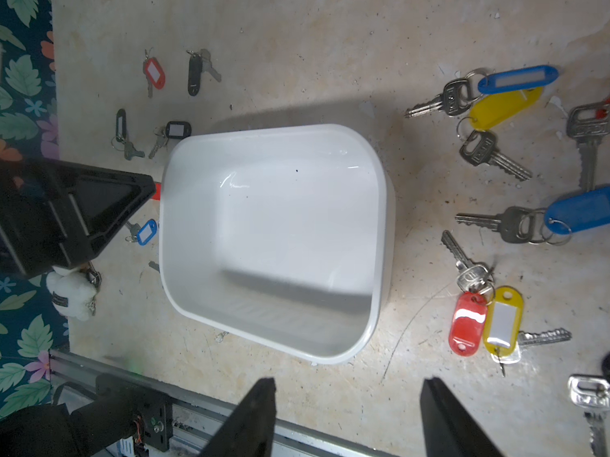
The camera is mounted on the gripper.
Prompt: If you want to line up with the red-tagged key near (465, 339), is it a left or a right move?
Response: right

Prompt: How far should I advance the hand so its fingertips are level with the plastic tag near (600, 207) in cm? A rough figure will do.
Response: approx. 10 centimeters

Prompt: which direction should the robot hand go, and how much, to face the plastic tag near (600, 207) straight on
Use cm. A rough figure will do.
Response: right: 17 centimeters, up: 3 centimeters

